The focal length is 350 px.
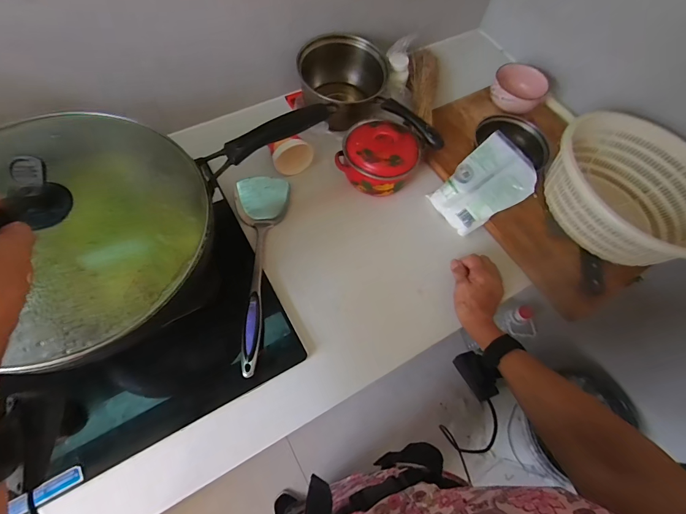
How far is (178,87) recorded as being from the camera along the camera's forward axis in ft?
2.208

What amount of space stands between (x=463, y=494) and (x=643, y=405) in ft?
3.766

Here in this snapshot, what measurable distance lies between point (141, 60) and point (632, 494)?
0.879 metres

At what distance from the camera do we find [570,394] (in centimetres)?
39.7

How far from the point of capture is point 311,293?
600 millimetres

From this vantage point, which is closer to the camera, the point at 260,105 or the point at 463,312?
the point at 463,312

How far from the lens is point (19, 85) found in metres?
0.579

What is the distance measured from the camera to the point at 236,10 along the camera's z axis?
615mm

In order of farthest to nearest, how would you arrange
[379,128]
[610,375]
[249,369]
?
[610,375] > [379,128] > [249,369]

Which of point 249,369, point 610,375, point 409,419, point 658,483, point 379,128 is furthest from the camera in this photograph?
point 409,419

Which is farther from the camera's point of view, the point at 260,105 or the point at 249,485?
the point at 249,485

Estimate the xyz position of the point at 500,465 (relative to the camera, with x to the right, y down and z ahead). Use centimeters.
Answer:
(56.9, 75.6, 124.3)

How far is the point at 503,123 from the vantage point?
27.35 inches

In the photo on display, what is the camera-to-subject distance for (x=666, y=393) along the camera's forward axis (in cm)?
100.3

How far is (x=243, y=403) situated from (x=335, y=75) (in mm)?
653

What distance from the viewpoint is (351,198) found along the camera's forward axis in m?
0.671

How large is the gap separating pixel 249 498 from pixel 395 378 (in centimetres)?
66.3

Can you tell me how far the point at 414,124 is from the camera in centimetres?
64.1

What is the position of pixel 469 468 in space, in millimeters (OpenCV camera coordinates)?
(472, 787, 1278)

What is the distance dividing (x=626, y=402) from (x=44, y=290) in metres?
1.470

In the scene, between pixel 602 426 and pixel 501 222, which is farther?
pixel 501 222

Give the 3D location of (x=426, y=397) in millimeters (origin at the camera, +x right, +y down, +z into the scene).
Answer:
(326, 550, 1348)

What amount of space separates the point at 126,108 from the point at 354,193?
0.458m
